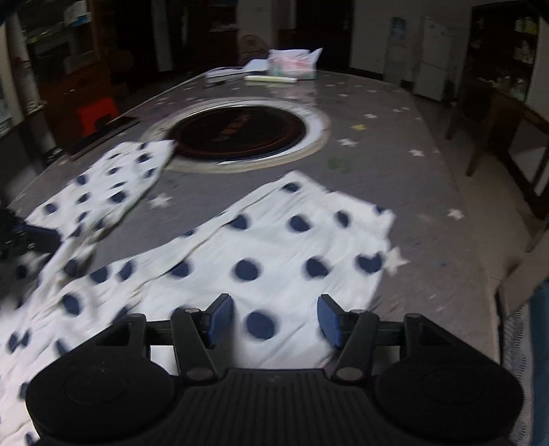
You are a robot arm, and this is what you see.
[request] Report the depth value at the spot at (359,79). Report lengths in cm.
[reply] 69.2 cm
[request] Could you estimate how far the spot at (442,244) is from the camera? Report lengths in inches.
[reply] 8.2 in
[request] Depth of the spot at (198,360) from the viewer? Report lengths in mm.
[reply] 60 mm
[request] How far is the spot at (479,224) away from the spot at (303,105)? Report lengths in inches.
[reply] 57.4 in
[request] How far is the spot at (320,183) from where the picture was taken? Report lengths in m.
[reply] 0.267 m
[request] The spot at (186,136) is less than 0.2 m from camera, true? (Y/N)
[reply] N
